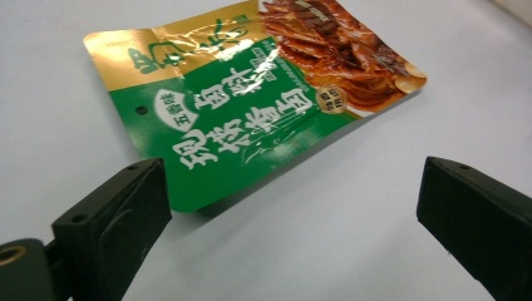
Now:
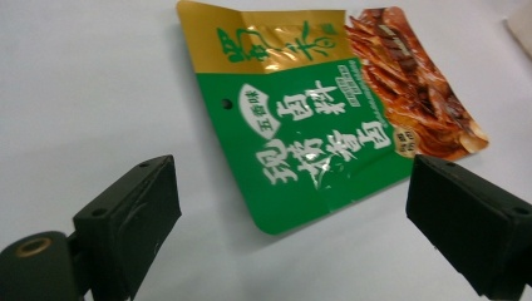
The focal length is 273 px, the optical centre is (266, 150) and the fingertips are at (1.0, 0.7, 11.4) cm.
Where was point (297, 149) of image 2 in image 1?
[217, 133]
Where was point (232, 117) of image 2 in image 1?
[148, 120]
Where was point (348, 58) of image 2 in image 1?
[261, 39]
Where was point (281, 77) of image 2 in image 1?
[196, 74]
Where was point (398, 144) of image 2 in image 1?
[322, 104]
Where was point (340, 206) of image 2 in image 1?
[266, 175]
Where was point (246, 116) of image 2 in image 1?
[162, 116]
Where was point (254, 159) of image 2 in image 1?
[170, 152]
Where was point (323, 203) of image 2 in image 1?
[247, 176]
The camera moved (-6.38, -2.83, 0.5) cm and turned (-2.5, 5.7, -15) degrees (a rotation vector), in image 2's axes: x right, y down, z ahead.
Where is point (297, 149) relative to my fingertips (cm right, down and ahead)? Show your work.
Same point in image 1: (217, 133)
Lens distortion: small
Without the rotation = (217, 133) rotated by (2.5, -5.7, 15) degrees = (196, 105)
Parallax in x = 196 - 297 = -101 px
Pixels from centre = 196 - 266 = -70 px
Depth = (focal length * move right - pixels from centre * move ahead) / parallax = (273 * (-6.38) - (-70) * 0.5) / (-101) = (-1741.74 - (-35)) / (-101) = -1706.74 / (-101) = 16.9 cm
Right of the camera = (x - centre x) * depth / focal length = (297 - 266) * 16.9 / 273 = 1.9 cm
Down from the camera = (y - centre y) * depth / focal length = (149 - 150) * 16.9 / 273 = -0.1 cm
Offset = (right, down, depth) - fingertips = (1.9, -0.1, 16.9) - (1.0, 0.7, 11.4) = (0.9, -0.8, 5.5) cm
Between the fingers? no
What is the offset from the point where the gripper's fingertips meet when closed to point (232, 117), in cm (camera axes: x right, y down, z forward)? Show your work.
Same point in image 1: (148, 120)
Lens distortion: small
Without the rotation = (148, 120) rotated by (2.5, -5.7, 15) degrees = (128, 71)
Parallax in x = 128 - 232 = -104 px
Pixels from centre = 128 - 266 = -138 px
Depth = (focal length * move right - pixels from centre * move ahead) / parallax = (273 * (-6.38) - (-138) * 0.5) / (-104) = (-1741.74 - (-69)) / (-104) = -1672.74 / (-104) = 16.1 cm
Right of the camera = (x - centre x) * depth / focal length = (232 - 266) * 16.1 / 273 = -2.0 cm
Down from the camera = (y - centre y) * depth / focal length = (117 - 150) * 16.1 / 273 = -1.9 cm
Offset = (right, down, depth) - fingertips = (-2.0, -1.9, 16.1) - (1.0, 0.7, 11.4) = (-3.0, -2.6, 4.7) cm
Between the fingers? no
